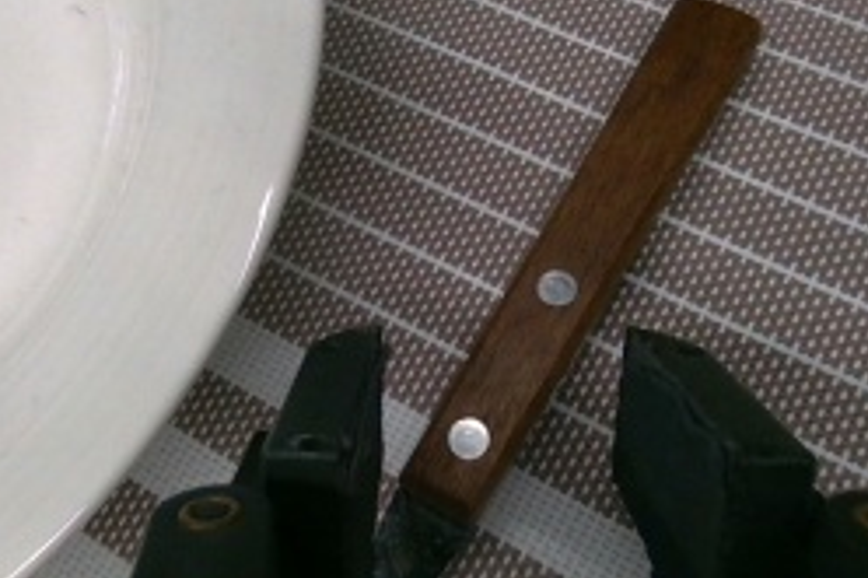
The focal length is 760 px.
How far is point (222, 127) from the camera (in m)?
0.110
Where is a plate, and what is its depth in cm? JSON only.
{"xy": [1, 89], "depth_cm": 14.9}
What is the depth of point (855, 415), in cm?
12.0
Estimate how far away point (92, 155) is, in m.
0.138
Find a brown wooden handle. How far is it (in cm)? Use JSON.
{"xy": [691, 64], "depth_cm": 12.8}
